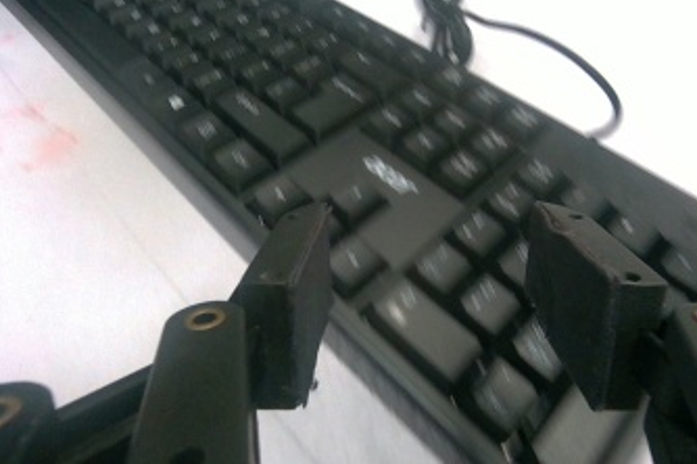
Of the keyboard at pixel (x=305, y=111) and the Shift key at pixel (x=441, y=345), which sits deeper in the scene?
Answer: the keyboard
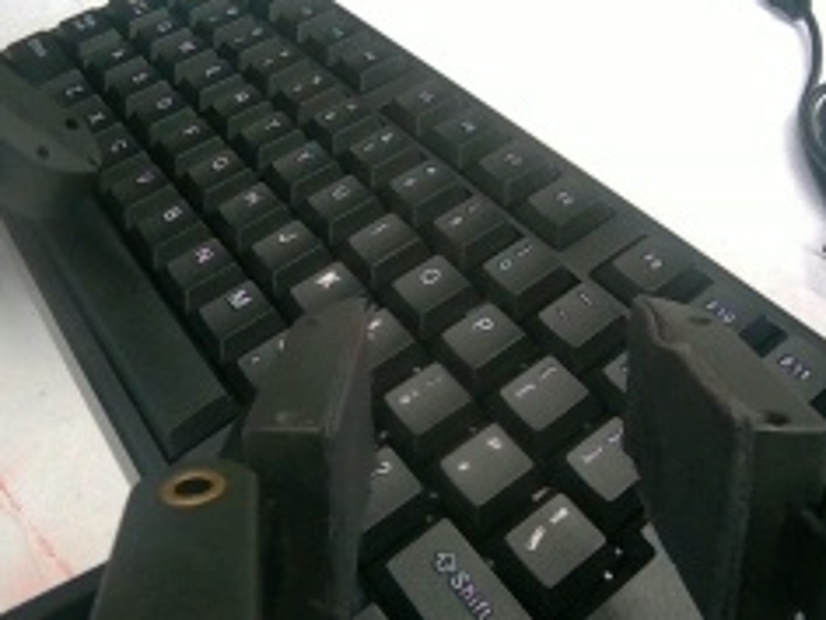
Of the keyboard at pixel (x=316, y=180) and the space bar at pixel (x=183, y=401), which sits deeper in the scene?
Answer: the keyboard
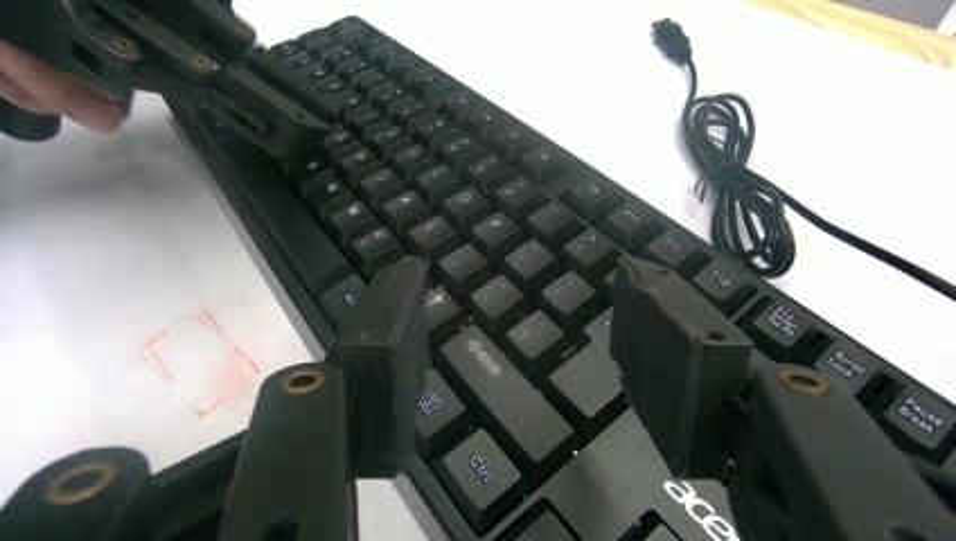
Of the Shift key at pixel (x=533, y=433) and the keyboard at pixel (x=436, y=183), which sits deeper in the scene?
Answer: the keyboard
